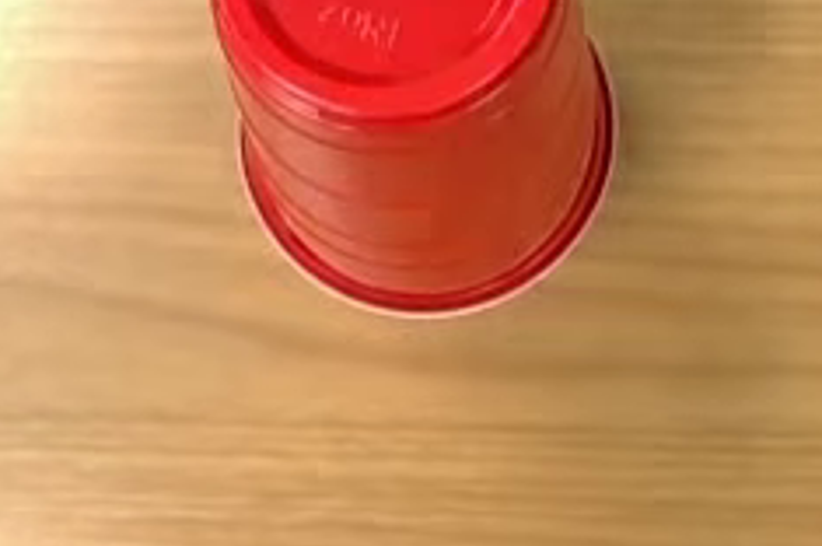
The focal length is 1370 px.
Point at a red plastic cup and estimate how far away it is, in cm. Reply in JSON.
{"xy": [421, 89], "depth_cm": 23.9}
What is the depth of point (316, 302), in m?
0.345
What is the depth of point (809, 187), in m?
0.348
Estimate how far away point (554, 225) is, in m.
0.328
